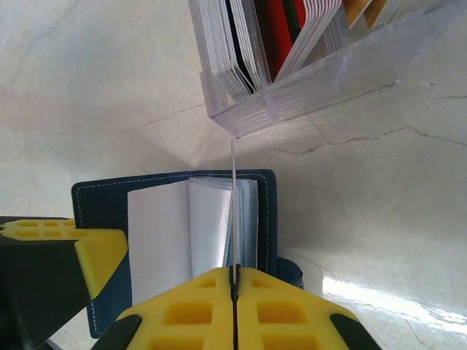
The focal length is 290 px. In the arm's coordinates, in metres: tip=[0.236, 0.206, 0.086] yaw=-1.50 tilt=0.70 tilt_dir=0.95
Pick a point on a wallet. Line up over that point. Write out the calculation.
Wallet: pixel (99, 200)
Spot straight below the gripper: (310, 234)
Offset right in the picture: about -0.111 m
Offset up in the picture: about 0.018 m
Picture right, in the arm's axes = (cos(yaw), sin(yaw)) = (cos(-1.50), sin(-1.50)) = (0.071, -0.997)
Picture up, in the arm's axes = (-sin(yaw), cos(yaw)) = (0.997, 0.071)
Move = offset right * picture right + offset up * picture up = -0.111 * (0.071, -0.997) + 0.018 * (0.997, 0.071) = (0.010, 0.112) m
Target = tip + move = (0.236, 0.206) + (0.010, 0.112) = (0.246, 0.318) m
Distance to move = sqrt(0.010^2 + 0.112^2) = 0.112 m
Already lined up (within 0.02 m)? 0.112 >= 0.02, so no
